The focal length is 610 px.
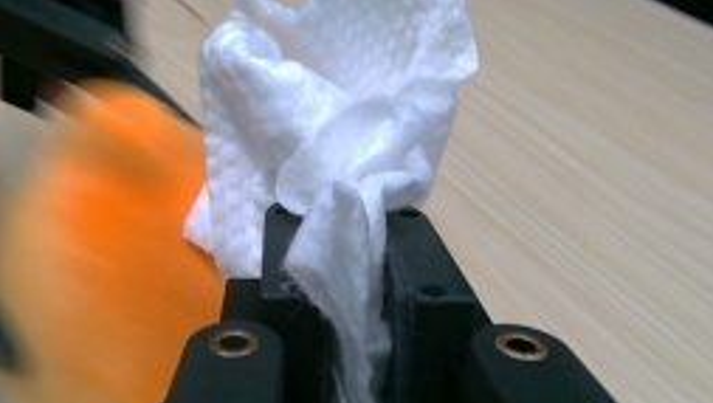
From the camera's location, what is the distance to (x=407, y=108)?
0.328 ft

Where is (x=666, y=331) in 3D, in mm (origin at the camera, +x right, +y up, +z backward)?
(125, -53, -268)

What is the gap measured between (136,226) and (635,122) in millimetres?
344

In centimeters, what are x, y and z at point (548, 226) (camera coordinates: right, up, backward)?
(8.9, -1.2, -30.1)

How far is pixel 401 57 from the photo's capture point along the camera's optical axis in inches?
4.26

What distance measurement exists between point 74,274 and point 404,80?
0.07m

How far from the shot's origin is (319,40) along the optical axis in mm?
110

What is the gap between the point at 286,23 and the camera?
0.11m

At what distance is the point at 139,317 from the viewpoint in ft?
0.34

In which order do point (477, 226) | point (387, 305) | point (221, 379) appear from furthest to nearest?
point (477, 226), point (387, 305), point (221, 379)

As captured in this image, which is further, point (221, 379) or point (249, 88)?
point (249, 88)

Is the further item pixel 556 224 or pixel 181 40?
pixel 181 40

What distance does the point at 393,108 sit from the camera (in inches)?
3.88

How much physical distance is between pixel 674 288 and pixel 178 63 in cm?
27.7

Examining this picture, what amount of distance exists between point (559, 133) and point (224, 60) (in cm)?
29.4

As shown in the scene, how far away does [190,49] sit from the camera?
36.4 cm

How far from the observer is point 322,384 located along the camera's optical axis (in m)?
0.08
